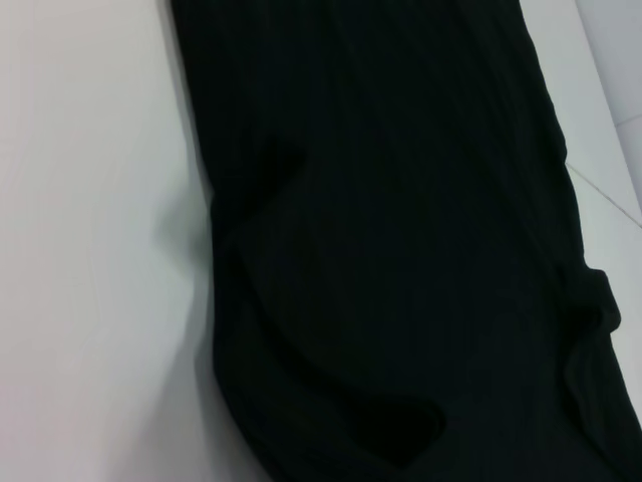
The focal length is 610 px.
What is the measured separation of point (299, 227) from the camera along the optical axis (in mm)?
266

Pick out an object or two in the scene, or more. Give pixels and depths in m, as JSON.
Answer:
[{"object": "shirt", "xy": [401, 251], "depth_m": 0.342}]

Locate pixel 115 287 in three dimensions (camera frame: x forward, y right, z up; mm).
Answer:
(201, -65, -14)

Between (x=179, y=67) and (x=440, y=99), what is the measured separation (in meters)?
0.255

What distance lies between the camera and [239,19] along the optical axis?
0.290 meters

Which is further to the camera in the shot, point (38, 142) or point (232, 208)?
point (232, 208)

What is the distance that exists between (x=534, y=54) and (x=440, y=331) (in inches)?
17.97

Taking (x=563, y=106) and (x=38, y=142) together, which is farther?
(x=563, y=106)

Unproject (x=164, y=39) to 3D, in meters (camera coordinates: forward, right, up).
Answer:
(0.257, -0.062, 0.086)

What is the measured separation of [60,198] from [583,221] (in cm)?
60.3

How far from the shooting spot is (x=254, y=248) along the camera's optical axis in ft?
0.779

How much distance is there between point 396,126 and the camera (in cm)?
39.0

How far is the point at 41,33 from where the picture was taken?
8.28 inches

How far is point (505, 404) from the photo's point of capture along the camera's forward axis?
0.382 meters

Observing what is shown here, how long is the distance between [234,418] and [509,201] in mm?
350

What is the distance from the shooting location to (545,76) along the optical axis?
74.0 centimetres

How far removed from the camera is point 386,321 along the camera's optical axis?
0.305 metres

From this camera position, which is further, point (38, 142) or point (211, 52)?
point (211, 52)
